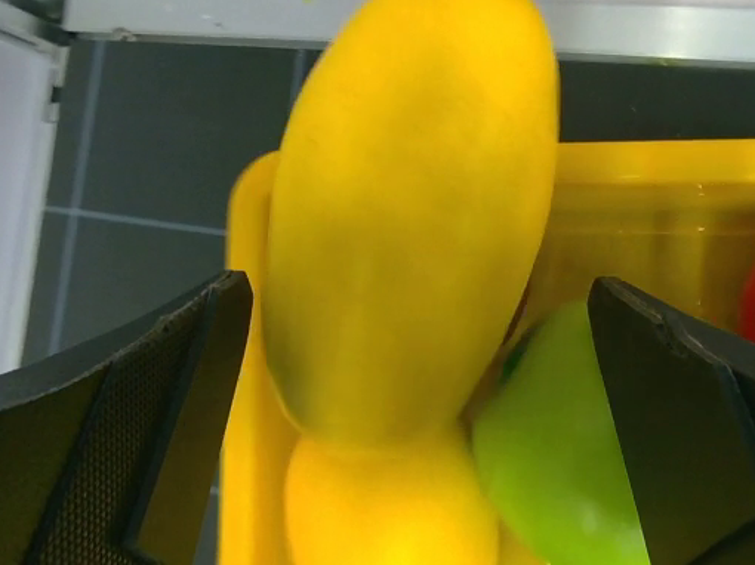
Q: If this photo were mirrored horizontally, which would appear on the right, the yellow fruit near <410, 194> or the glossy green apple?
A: the yellow fruit
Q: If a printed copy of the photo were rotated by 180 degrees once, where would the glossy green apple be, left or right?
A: left
